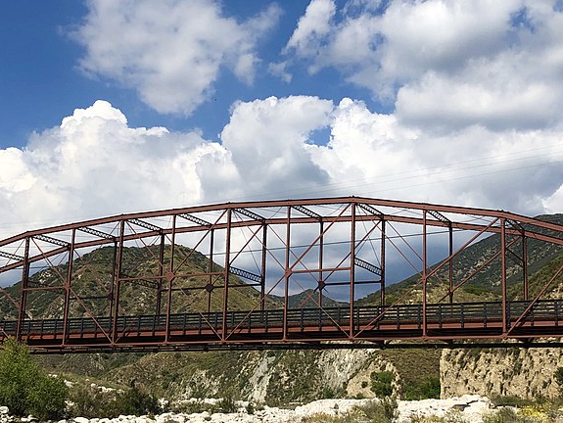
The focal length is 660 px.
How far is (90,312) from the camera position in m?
50.6

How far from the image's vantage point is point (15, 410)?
41320 mm

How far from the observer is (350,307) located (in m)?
42.5

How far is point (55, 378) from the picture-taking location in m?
44.7

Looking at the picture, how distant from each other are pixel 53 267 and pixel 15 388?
1647 cm

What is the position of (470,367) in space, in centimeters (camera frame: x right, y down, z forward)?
(1846, 1533, 6410)

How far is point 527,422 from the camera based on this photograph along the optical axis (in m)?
25.4

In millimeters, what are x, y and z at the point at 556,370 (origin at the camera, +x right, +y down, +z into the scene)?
(22713, 13207, 54379)

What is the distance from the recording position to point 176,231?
54.1 m

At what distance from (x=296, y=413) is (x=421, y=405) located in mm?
7655

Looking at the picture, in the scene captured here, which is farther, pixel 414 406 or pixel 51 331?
pixel 51 331

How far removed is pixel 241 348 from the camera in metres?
44.5

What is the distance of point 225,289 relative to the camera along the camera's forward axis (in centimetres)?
4852

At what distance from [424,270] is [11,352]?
27968mm

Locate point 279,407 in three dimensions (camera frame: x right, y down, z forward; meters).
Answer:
(-0.16, 15.57, 51.20)

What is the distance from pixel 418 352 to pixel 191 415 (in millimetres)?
43457

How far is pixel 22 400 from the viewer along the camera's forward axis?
136ft

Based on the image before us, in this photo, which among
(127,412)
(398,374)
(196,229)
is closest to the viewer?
(127,412)

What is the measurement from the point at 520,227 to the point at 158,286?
2928 centimetres

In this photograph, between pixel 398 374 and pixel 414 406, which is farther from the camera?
pixel 398 374

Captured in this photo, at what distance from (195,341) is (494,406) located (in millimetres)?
20684

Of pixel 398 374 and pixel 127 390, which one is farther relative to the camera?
pixel 398 374

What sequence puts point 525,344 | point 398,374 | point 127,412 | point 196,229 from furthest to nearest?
point 398,374, point 196,229, point 127,412, point 525,344
